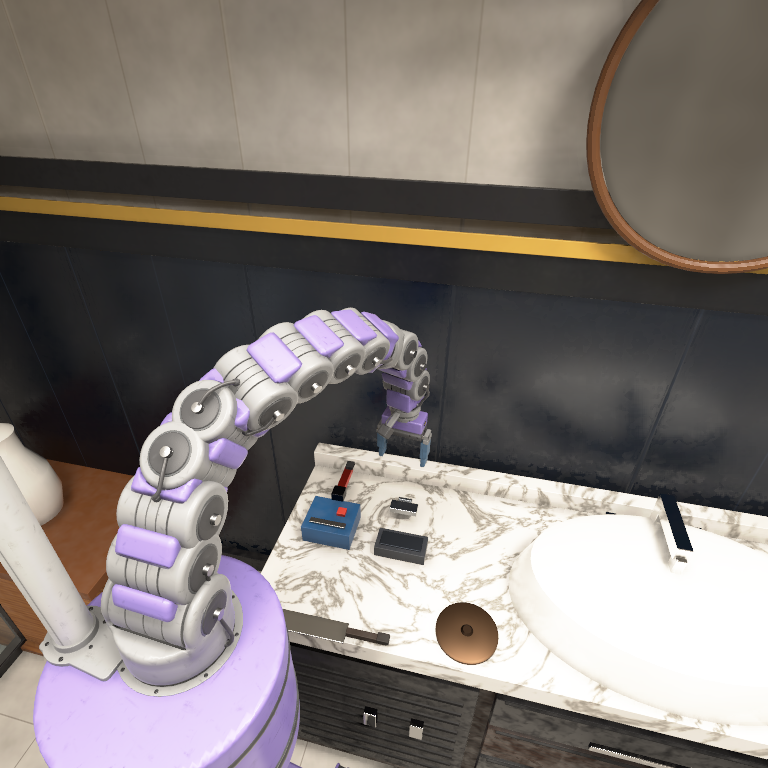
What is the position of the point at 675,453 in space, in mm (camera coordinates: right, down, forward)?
(844, 201, 1410)

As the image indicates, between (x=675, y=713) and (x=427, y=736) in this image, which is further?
(x=427, y=736)

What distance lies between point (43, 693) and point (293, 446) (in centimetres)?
111.6

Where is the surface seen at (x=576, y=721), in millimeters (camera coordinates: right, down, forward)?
(444, 779, 1124)

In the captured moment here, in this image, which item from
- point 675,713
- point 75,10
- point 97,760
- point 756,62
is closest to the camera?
point 97,760

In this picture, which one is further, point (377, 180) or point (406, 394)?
point (377, 180)

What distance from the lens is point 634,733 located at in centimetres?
110.5

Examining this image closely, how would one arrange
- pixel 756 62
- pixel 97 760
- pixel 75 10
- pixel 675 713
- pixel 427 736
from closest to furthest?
pixel 97 760 < pixel 756 62 < pixel 675 713 < pixel 75 10 < pixel 427 736

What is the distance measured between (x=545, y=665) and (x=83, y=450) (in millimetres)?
1924

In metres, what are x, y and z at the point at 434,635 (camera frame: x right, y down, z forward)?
(0.121, 0.601, 1.165)

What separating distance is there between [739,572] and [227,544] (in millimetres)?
1885

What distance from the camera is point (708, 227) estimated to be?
1026 mm

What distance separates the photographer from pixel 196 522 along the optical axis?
0.625 m

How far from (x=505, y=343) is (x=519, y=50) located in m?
0.674

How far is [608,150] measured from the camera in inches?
39.06

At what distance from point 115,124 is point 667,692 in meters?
1.920

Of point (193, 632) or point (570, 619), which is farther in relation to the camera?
point (570, 619)

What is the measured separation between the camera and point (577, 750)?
121.2cm

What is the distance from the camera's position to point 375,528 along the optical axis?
1427mm

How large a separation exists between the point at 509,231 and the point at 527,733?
1.267 metres

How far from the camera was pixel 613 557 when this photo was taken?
3.953ft

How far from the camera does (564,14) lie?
0.994 meters

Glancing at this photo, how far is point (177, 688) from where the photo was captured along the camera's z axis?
670mm
